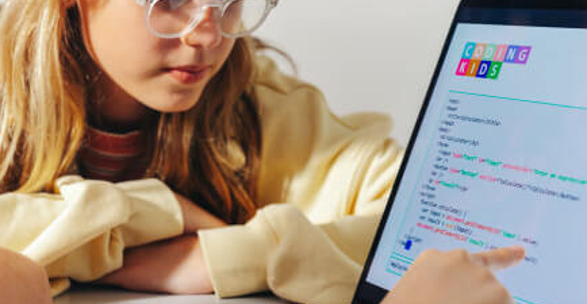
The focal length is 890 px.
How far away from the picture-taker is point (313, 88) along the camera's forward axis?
114cm

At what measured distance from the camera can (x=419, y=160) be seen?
69cm

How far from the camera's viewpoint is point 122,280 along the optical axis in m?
0.84

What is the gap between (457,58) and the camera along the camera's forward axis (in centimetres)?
69

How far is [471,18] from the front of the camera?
692mm

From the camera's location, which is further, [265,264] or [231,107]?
[231,107]

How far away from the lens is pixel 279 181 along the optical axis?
1079 millimetres

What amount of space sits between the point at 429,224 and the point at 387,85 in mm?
824

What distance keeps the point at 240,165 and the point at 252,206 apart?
5 cm

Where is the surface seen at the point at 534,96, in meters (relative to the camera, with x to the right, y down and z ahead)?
(0.17, -0.04, 0.61)

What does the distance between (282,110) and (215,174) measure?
128mm

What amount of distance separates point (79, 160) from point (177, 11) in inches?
9.2

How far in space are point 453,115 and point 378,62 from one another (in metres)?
0.79

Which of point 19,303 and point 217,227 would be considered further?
point 217,227

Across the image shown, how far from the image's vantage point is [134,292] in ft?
2.76

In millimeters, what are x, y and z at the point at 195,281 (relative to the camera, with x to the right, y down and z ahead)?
(-91, 121, 828)

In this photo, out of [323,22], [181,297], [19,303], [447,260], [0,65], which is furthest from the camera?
[323,22]

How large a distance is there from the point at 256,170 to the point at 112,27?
246 mm

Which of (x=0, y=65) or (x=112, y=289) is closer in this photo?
(x=112, y=289)

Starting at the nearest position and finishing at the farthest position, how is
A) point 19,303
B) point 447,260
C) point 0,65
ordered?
point 447,260
point 19,303
point 0,65

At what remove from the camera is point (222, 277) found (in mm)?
818

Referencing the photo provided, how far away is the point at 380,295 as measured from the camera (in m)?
0.68

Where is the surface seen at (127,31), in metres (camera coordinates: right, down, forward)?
(-0.17, -0.12, 0.93)
